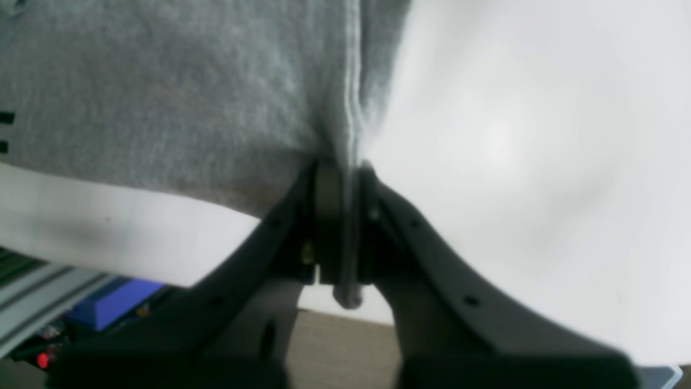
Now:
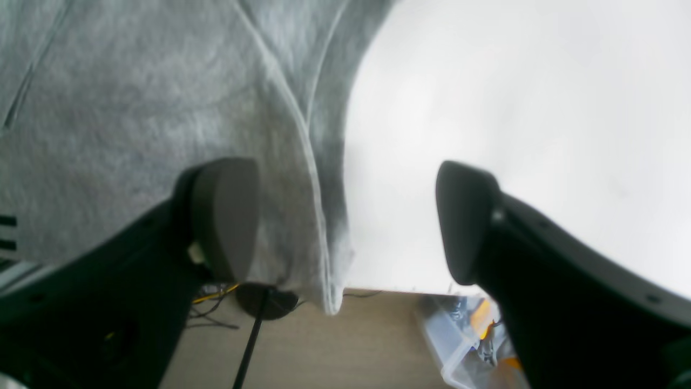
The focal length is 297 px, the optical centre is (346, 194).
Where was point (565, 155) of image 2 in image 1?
out of view
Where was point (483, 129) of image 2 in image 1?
[624, 139]
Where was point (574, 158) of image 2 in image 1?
out of view
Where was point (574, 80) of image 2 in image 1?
out of view
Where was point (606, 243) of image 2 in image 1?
out of view
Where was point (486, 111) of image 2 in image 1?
[632, 115]
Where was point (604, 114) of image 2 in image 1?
out of view
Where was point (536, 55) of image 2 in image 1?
out of view
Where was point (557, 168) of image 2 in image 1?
out of view
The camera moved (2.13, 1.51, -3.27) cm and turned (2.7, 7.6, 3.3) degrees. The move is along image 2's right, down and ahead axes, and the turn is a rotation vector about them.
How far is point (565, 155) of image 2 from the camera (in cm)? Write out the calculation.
Match in image 1: out of view, so can't triangulate
Depth by eye ≈ 18.8 cm
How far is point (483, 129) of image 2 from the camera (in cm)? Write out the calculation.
Match in image 1: (624, 139)
Lens distortion: small
Corrected for the turn = (624, 139) rotated by (-2.7, -7.6, -3.3) degrees = (553, 145)
Disparity in x = 553 - 483 = 70 px
Pixels from centre = 553 - 346 = 207 px
Depth = (focal length · move right - pixels from centre · move ahead) / disparity = (297 · 2.13 - 207 · (-3.27)) / 70 = (632.61 - (-676.89)) / 70 = 1309.5 / 70 = 18.7 cm
